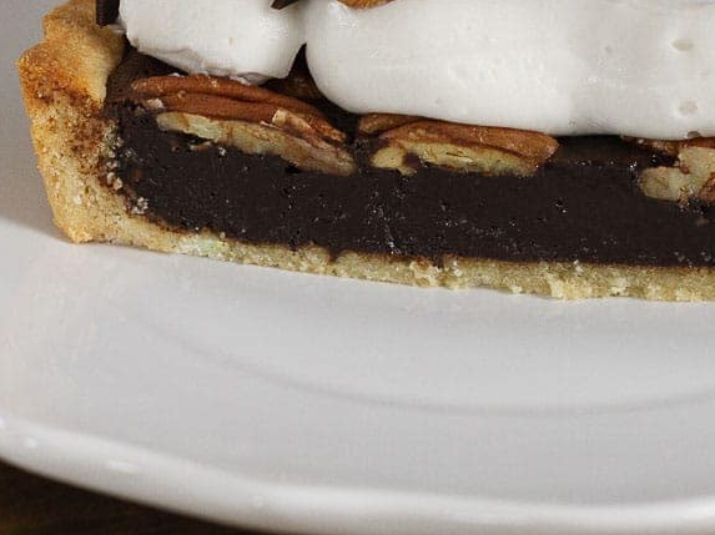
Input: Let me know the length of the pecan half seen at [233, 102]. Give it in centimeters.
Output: 2.8
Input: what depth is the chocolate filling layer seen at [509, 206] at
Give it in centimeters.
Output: 40.1
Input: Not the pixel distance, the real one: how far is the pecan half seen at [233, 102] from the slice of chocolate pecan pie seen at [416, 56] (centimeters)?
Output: 2.6
